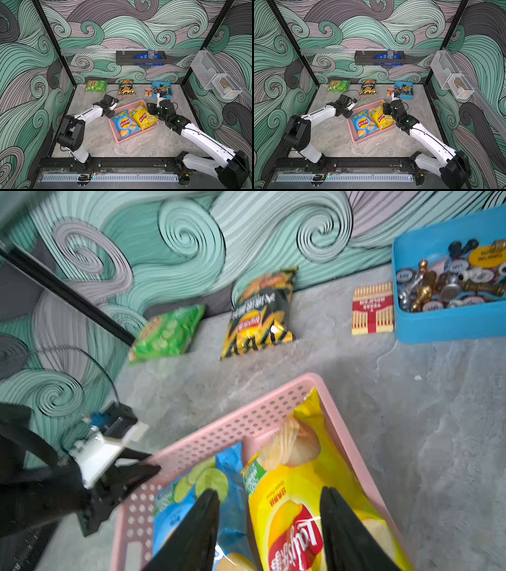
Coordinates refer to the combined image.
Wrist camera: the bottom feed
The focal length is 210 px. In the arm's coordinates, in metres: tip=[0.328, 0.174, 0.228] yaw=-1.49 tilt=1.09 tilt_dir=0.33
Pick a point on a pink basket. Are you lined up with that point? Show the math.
Pink basket: pixel (253, 421)
Where the gripper would land if lowered straight down: (343, 518)
Gap right in the image ≈ -0.108 m
Gap up in the image ≈ 0.122 m
Image right, in the arm's axes = (cos(yaw), sin(yaw)) = (cos(-1.49), sin(-1.49)) = (0.081, -0.997)
Image up, in the arm's axes = (-sin(yaw), cos(yaw)) = (0.997, 0.081)
Move = gap right × image right + gap up × image up = -0.108 × (0.081, -0.997) + 0.122 × (0.997, 0.081) = (0.113, 0.118) m
Target = tip + move = (0.328, 0.174) + (0.113, 0.118) = (0.441, 0.292) m
Distance to move = √(0.113² + 0.118²) = 0.163 m
Lined up (within 0.02 m)? 0.163 ≥ 0.02, so no
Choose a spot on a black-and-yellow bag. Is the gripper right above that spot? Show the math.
Black-and-yellow bag: pixel (259, 319)
Where the gripper would land if lowered straight down: (343, 518)
Gap right in the image ≈ -0.097 m
Gap up in the image ≈ 0.322 m
Image right, in the arm's axes = (cos(yaw), sin(yaw)) = (cos(-1.49), sin(-1.49)) = (0.081, -0.997)
Image up, in the arm's axes = (-sin(yaw), cos(yaw)) = (0.997, 0.081)
Move = gap right × image right + gap up × image up = -0.097 × (0.081, -0.997) + 0.322 × (0.997, 0.081) = (0.313, 0.123) m
Target = tip + move = (0.328, 0.174) + (0.313, 0.123) = (0.641, 0.297) m
Distance to move = √(0.313² + 0.123²) = 0.336 m
Lined up (within 0.02 m)? 0.336 ≥ 0.02, so no
